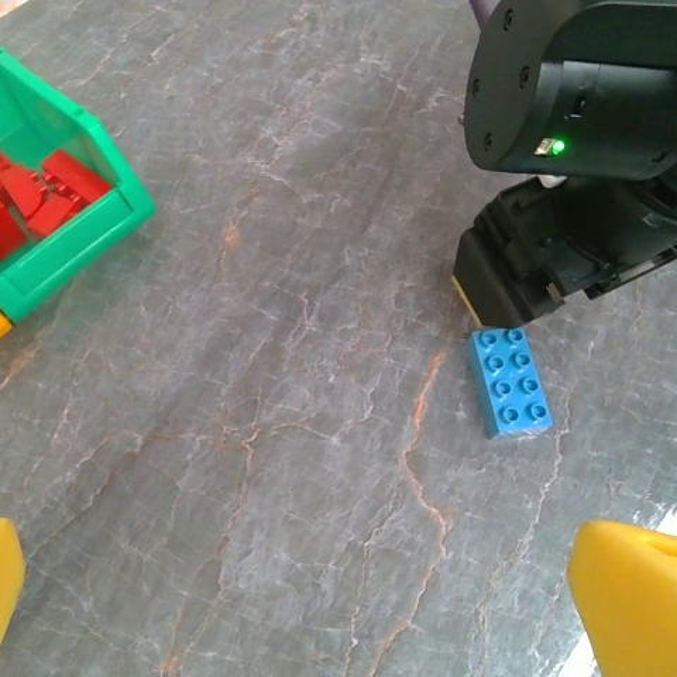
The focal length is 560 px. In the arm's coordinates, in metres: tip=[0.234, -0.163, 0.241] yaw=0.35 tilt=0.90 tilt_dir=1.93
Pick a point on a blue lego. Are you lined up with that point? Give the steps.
Blue lego: at (514, 402)
Spot straight below the gripper: (302, 587)
Gap right in the image ~ 0.125 m
Gap up in the image ~ 0.097 m
Image right, in the arm's axes = (cos(yaw), sin(yaw)) = (cos(0.35), sin(0.35)) = (0.939, 0.343)
Image up, in the arm's axes = (-sin(yaw), cos(yaw)) = (-0.343, 0.939)
Move = gap right * image right + gap up * image up = 0.125 * (0.939, 0.343) + 0.097 * (-0.343, 0.939) = (0.084, 0.134) m
New position = tip + move = (0.234, -0.163) + (0.084, 0.134) = (0.318, -0.029) m
Distance to move = sqrt(0.084**2 + 0.134**2) = 0.158 m
Lined up (within 0.02 m)? 0.158 >= 0.02, so no
